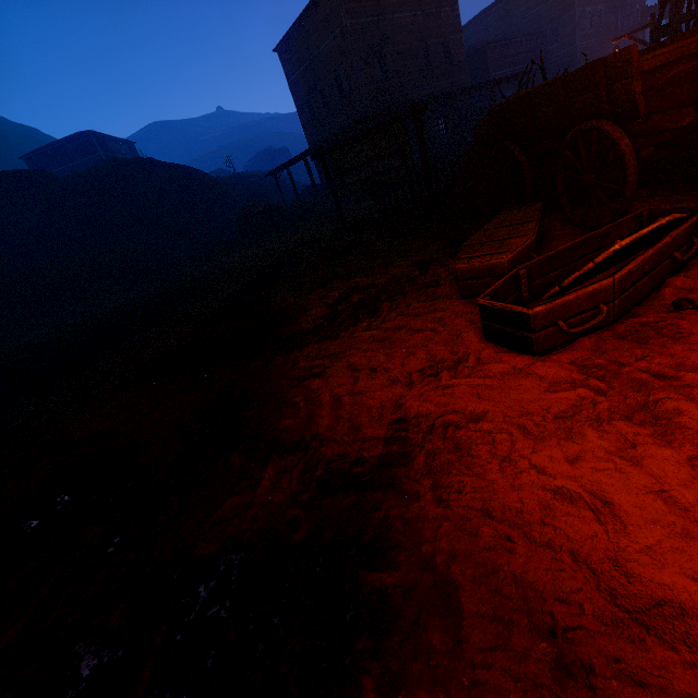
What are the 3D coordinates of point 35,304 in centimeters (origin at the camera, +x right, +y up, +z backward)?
(-1555, 219, -1731)

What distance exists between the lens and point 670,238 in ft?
8.18

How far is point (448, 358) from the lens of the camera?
2.65 m

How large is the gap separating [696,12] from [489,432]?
1690cm

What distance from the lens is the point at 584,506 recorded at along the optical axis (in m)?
1.42

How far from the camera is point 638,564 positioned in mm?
1183

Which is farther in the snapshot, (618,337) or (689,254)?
(689,254)

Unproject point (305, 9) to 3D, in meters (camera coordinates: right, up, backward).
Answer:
(-2.64, 20.84, -21.41)

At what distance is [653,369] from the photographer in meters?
1.93

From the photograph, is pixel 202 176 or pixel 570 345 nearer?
pixel 570 345

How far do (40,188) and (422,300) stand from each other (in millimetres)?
36549

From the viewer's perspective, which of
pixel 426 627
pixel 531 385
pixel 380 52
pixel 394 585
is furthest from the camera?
pixel 380 52

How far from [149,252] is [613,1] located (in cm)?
4683

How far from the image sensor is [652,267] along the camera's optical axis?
2461 mm

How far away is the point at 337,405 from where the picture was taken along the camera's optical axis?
2.65 meters

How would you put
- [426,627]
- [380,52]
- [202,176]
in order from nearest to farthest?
1. [426,627]
2. [380,52]
3. [202,176]

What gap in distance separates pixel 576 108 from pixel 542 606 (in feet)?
15.7

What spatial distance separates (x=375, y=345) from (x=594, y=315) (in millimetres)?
1708

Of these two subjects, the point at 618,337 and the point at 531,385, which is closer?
the point at 531,385

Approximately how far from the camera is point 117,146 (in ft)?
137

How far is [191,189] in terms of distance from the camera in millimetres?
28219

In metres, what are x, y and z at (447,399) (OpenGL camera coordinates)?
(0.64, -0.33, -2.26)

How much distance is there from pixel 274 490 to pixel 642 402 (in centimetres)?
204
